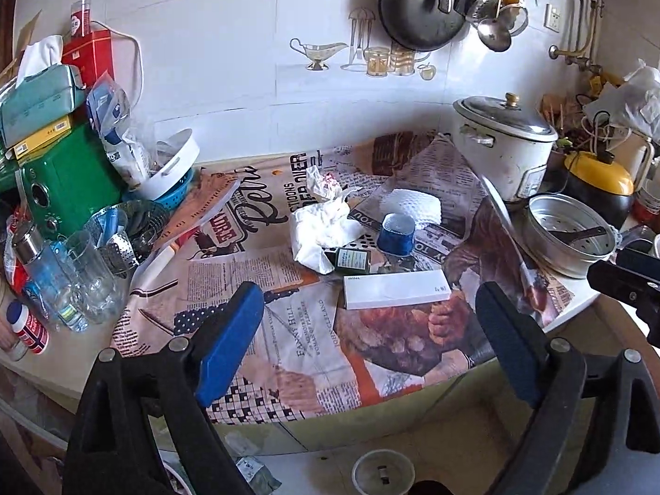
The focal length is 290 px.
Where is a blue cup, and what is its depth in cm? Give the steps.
Position in the image: (397, 233)
Opposite edges: (393, 255), (400, 213)
Apparent span = sqrt((400 - 393)**2 + (255 - 213)**2) = 43 px
Physical span ~ 7.7 cm
Distance = focal length * physical span / apparent span = 290 * 7.7 / 43 = 51.9 cm
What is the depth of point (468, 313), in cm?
39.4
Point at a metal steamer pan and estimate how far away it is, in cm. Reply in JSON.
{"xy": [570, 233], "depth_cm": 51.8}
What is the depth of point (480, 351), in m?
0.341
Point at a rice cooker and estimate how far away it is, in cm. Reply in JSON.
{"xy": [505, 149], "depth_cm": 52.1}
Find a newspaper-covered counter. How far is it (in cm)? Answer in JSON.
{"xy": [294, 350], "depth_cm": 32.8}
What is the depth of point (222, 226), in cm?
51.0
